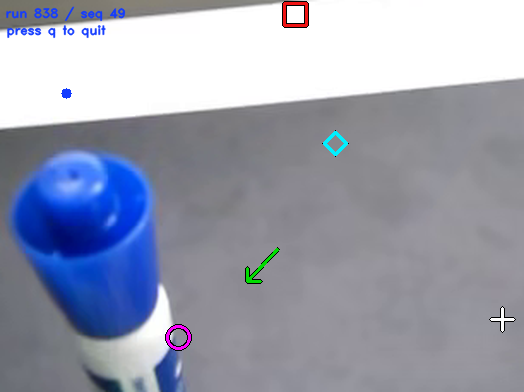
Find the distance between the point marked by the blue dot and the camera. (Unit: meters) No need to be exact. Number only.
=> 0.26
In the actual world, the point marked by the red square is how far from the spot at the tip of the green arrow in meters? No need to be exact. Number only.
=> 0.15
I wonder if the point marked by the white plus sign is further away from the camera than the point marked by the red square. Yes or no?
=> No.
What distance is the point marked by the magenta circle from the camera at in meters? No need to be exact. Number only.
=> 0.19
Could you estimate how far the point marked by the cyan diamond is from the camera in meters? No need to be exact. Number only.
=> 0.24
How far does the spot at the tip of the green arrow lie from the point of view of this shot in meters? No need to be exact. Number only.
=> 0.20
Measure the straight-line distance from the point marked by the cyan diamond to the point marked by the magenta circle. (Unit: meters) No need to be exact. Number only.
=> 0.10
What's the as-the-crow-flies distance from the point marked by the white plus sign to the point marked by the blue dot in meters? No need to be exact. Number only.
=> 0.19
